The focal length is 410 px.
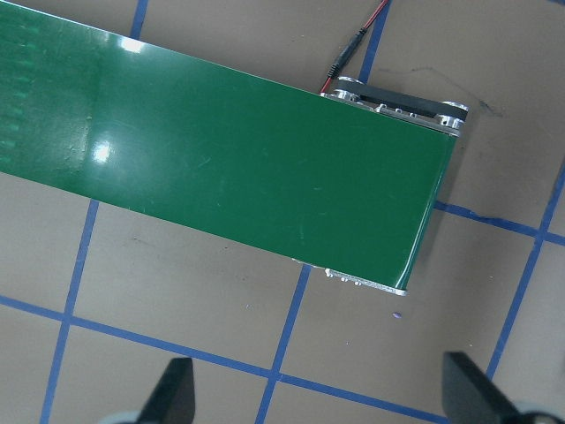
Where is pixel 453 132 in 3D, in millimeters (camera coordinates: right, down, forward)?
(151, -72, 369)

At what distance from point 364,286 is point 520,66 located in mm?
284

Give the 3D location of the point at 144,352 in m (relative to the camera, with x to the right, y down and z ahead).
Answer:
(-0.162, 0.160, 0.465)

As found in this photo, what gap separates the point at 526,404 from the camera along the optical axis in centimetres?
46.9

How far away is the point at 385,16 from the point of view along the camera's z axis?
419 mm

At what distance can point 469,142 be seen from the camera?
0.434 meters

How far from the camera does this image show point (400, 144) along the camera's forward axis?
36.7cm

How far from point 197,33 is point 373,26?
7.19 inches

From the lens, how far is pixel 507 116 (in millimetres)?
430

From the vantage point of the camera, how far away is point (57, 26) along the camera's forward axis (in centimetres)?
35.6

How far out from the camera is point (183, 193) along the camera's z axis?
1.220 ft

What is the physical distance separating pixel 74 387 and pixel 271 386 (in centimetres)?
22.8

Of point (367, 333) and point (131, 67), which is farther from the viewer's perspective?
point (367, 333)

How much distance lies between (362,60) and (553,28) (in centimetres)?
20.0

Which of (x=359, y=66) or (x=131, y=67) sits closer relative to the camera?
(x=131, y=67)

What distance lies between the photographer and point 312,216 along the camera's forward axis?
375mm

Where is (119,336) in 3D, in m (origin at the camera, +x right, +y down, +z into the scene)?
(-0.189, 0.142, 0.463)

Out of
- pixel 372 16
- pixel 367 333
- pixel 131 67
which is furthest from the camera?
pixel 367 333

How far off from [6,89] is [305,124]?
10.55 inches

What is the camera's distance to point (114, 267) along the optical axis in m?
0.453

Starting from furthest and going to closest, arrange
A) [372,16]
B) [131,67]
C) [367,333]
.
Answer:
[367,333], [372,16], [131,67]

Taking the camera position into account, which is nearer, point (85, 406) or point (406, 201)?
point (406, 201)

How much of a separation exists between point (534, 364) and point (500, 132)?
0.871 ft
